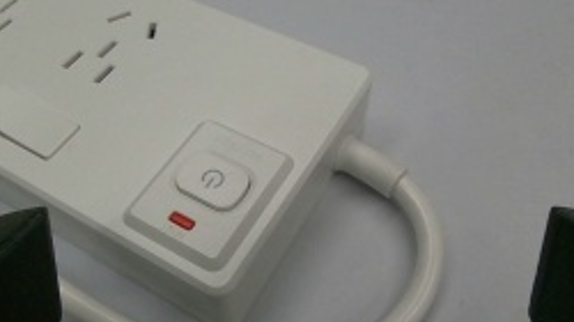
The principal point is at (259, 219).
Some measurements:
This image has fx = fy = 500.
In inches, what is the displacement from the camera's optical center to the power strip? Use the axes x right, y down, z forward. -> (-1.5, -1.2, 5.6)
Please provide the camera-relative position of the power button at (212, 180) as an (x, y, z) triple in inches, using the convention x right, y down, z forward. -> (-0.5, -0.4, 4.9)
